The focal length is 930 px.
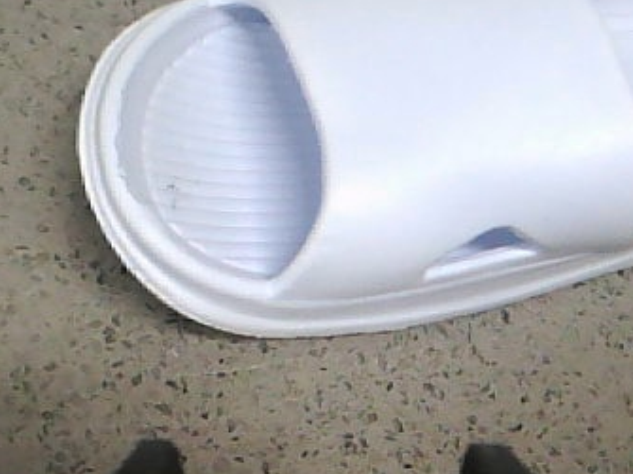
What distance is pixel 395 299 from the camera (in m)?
0.219

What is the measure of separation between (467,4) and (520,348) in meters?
0.092

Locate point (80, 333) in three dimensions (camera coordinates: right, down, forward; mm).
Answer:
(-54, 22, 214)

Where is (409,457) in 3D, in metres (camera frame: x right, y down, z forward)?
(0.023, 0.054, 0.226)

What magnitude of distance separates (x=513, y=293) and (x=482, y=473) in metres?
0.143

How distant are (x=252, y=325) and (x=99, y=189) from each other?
0.045 metres

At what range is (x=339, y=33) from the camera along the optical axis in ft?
0.699

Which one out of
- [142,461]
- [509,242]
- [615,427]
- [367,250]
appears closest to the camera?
[142,461]

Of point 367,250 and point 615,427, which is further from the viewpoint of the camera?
point 615,427

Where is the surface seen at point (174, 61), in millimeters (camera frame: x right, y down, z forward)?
(-33, -41, 220)

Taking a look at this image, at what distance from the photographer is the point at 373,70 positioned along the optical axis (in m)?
0.209

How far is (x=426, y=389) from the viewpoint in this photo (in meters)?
0.236

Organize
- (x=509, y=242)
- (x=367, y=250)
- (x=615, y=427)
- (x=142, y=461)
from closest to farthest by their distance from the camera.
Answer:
(x=142, y=461)
(x=367, y=250)
(x=509, y=242)
(x=615, y=427)

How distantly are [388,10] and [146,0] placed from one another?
0.077 meters

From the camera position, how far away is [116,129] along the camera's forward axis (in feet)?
0.654

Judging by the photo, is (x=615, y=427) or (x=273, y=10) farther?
(x=615, y=427)

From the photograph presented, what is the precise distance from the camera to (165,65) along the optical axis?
21.8cm

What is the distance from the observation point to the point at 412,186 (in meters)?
0.205

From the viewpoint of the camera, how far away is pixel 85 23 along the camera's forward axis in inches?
9.82

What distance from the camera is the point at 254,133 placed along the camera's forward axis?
0.712 ft

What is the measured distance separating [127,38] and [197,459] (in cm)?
9.9

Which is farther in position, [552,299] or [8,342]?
[552,299]

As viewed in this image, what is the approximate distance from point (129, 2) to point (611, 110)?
0.430ft
